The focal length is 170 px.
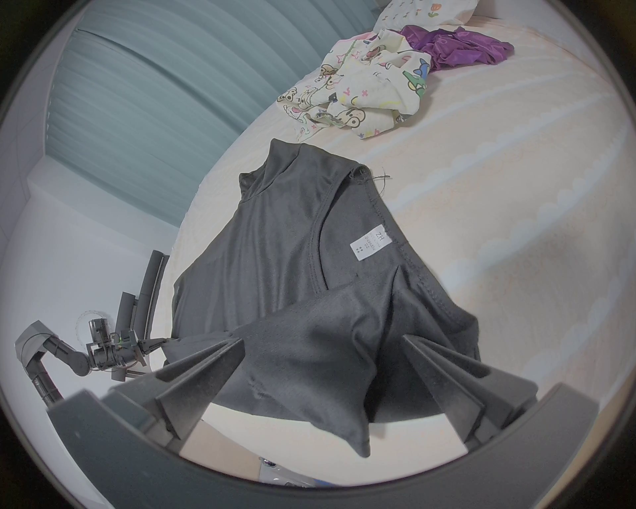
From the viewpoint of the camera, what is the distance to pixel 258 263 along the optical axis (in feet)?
0.702

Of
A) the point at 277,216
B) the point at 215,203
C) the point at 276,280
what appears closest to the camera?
the point at 276,280

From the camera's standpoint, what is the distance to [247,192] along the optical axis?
31.7 cm

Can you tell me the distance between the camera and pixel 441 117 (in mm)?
133

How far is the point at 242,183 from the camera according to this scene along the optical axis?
0.338m

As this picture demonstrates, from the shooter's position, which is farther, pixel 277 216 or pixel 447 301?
pixel 277 216

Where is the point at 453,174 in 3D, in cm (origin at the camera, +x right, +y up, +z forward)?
(11.5, 6.8, 11.3)

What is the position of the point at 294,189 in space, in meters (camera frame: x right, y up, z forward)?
(-0.030, 0.088, 0.222)

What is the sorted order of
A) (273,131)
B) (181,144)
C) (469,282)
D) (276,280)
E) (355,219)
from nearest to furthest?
(469,282) → (355,219) → (276,280) → (273,131) → (181,144)

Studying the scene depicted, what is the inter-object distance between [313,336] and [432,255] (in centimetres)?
10.3

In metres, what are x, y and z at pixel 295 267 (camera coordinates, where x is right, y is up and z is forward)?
(-0.022, -0.013, 0.174)

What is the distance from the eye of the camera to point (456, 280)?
0.301 ft

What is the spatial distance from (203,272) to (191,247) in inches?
10.86

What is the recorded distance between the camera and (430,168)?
12.7cm

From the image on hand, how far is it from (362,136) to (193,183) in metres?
2.090

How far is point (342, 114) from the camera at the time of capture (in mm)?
175

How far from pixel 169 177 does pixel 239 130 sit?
99.4 centimetres

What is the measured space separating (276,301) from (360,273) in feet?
0.309

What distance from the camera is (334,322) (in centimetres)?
11.6

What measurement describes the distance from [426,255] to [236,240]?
28.4 cm

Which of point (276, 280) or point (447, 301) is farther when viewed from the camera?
point (276, 280)

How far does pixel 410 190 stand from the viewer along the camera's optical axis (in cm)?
13.3

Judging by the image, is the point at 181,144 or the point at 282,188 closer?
the point at 282,188
